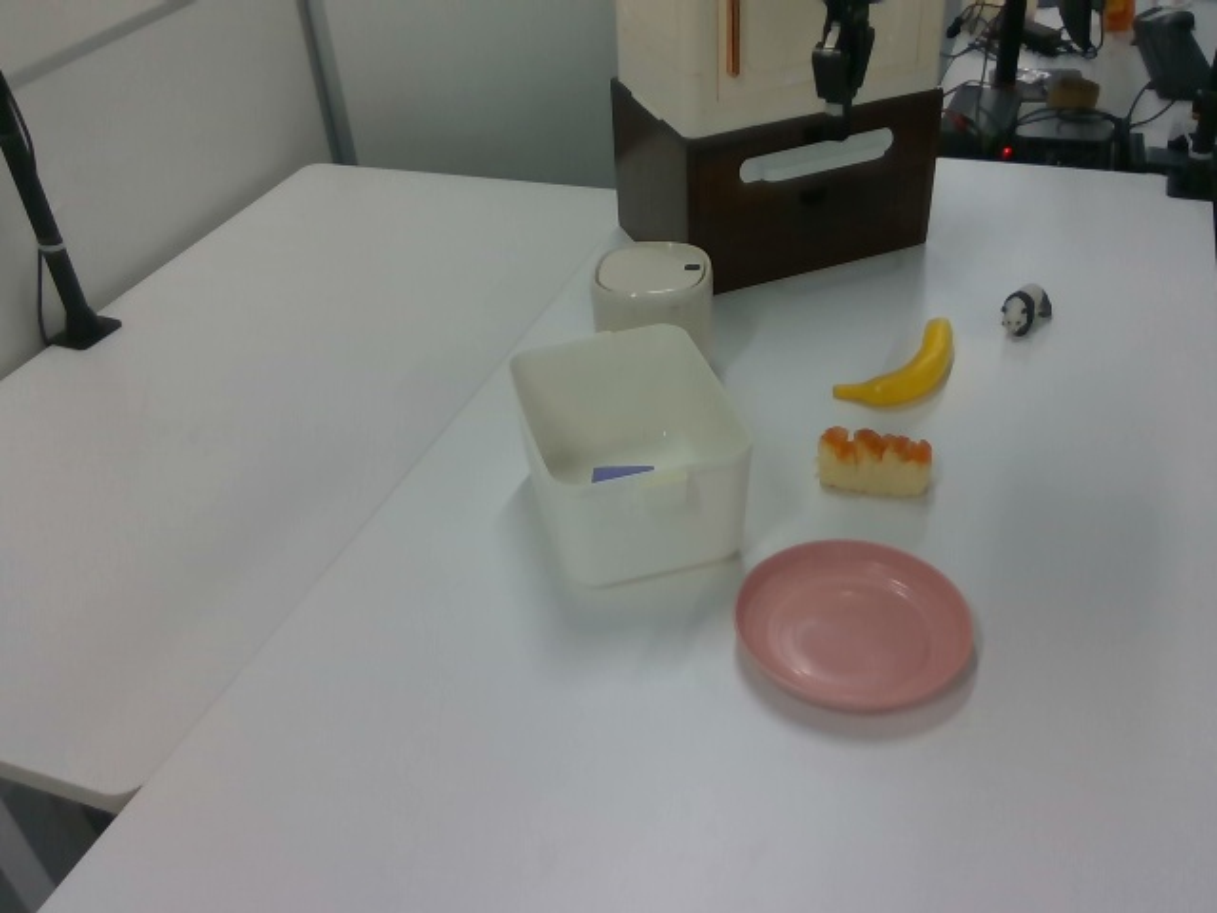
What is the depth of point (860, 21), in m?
1.07
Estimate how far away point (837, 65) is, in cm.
103.7
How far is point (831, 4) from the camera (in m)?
1.04
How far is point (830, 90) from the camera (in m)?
1.08
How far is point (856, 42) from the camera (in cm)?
105.9
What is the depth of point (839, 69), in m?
1.04
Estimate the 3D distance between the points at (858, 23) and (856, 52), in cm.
2.9
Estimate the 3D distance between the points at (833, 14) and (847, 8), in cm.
1.3
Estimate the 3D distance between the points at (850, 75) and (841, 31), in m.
0.05
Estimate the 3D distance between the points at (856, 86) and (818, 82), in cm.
6.9
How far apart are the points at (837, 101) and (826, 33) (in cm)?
6.7
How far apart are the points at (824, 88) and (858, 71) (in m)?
0.04
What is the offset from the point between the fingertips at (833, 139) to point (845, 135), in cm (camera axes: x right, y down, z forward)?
0.9, -0.1, -1.0
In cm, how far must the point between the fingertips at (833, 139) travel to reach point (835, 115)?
2.9
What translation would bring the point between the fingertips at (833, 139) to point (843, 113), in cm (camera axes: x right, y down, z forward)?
0.5, -1.9, -2.2
